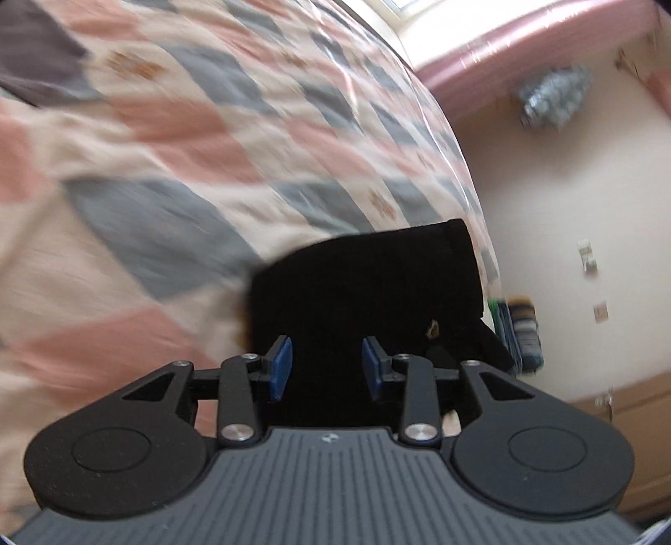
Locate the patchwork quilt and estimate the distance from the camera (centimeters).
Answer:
(176, 138), 28.5 centimeters

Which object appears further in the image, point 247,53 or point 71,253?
point 247,53

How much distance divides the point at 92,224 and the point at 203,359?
0.141 m

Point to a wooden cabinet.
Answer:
[629, 419]

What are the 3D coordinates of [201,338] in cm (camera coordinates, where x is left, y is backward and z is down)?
(10.7, -23.7, 5.5)

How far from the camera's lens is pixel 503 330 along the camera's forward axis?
0.850 meters

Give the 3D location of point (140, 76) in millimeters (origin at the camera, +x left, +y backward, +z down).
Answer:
(215, -252, -218)

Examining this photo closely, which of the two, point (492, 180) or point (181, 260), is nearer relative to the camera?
point (181, 260)

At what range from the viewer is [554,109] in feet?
4.595

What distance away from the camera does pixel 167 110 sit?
27.5cm

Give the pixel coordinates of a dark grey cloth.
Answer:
(34, 63)

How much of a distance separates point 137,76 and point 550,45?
2.133m

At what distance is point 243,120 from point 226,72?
8.5 centimetres

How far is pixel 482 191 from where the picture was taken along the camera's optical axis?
6.487 feet

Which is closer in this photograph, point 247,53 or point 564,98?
point 247,53

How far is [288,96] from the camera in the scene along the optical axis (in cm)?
45.5

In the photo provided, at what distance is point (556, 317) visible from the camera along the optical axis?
4.798 feet

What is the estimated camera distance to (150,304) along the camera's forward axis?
0.211 m

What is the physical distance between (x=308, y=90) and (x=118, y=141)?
379 mm

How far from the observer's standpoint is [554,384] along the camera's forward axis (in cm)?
135.6

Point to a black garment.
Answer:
(365, 285)
